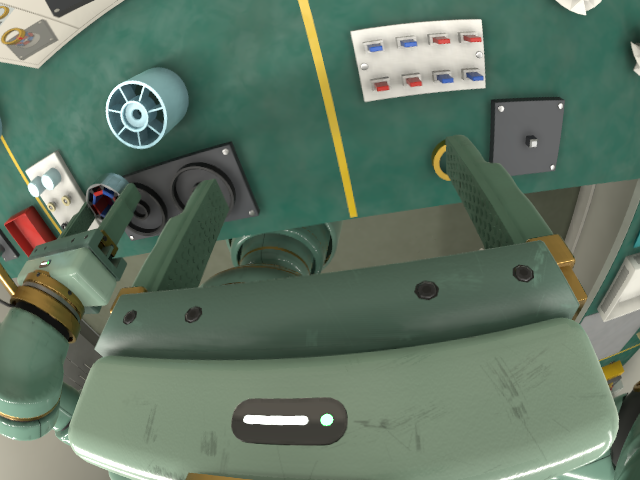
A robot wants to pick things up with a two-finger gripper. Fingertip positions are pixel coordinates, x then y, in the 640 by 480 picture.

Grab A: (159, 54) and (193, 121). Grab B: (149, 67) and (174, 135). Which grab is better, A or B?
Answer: B

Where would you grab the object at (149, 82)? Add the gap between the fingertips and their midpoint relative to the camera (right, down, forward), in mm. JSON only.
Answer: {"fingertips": [[136, 71], [172, 133]], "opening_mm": 90, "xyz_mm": [-193, -160, 319]}

